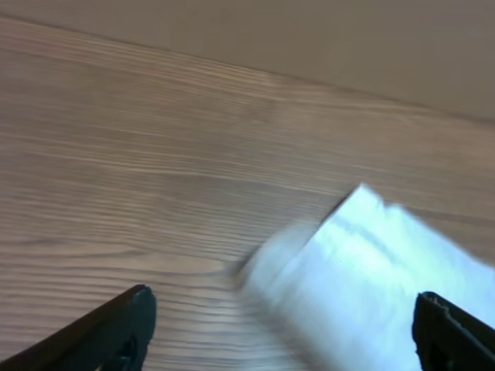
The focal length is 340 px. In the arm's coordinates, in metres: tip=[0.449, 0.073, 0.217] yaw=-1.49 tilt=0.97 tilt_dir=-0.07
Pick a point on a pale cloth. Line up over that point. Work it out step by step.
Pale cloth: at (337, 274)
Going straight down, the gripper lands at: (230, 345)
Error right in the picture ~ 0.102 m
Error up in the picture ~ 0.067 m
Picture right, in the arm's axes = (cos(yaw), sin(yaw)) = (cos(-1.49), sin(-1.49)) = (0.081, -0.997)
Picture up, in the arm's axes = (-sin(yaw), cos(yaw)) = (0.997, 0.081)
Move = error right * picture right + error up * picture up = 0.102 * (0.081, -0.997) + 0.067 * (0.997, 0.081) = (0.075, -0.096) m
Target = tip + move = (0.449, 0.073) + (0.075, -0.096) = (0.524, -0.023) m
Distance to move = sqrt(0.075**2 + (-0.096)**2) = 0.122 m
Lined up to begin with (within 0.02 m)? 0.122 >= 0.02, so no
